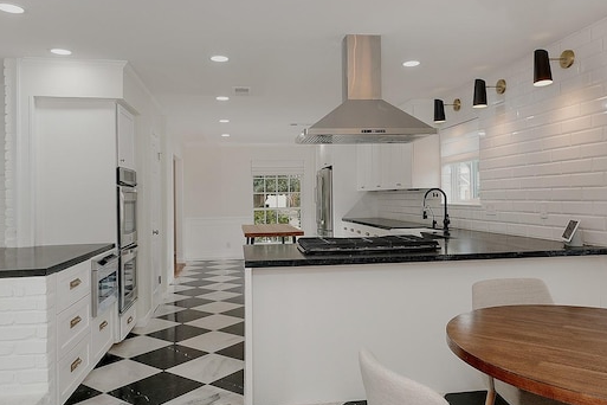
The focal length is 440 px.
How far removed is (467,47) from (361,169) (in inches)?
125

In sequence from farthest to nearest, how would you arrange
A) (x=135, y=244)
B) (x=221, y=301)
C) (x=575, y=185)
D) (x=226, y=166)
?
(x=226, y=166) → (x=221, y=301) → (x=135, y=244) → (x=575, y=185)

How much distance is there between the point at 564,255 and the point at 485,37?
1.50 m

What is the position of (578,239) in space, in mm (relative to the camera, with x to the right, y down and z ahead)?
(1738, 236, 2848)

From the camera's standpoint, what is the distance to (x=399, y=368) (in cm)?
262

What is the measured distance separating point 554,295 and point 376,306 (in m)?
1.13

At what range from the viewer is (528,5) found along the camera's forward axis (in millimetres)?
2516

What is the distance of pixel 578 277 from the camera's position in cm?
276

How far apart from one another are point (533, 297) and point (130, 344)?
3028 mm

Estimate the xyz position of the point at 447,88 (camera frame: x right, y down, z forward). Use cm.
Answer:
(144, -114, 444)

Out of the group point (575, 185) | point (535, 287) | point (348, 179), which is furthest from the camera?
point (348, 179)

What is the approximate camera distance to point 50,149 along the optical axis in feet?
11.2

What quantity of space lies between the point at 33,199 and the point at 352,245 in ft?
8.12

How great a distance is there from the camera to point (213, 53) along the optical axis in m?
3.28

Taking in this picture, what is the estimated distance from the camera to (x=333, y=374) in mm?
2568

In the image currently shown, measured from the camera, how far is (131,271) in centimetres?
388

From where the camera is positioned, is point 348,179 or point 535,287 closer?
point 535,287

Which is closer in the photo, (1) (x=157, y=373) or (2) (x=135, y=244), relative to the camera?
(1) (x=157, y=373)

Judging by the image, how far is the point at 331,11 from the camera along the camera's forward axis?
2564 mm

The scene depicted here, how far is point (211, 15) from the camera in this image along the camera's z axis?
260 centimetres

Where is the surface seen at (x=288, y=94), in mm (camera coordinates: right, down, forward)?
(-162, -1130, 4621)

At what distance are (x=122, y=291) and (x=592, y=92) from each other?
365cm
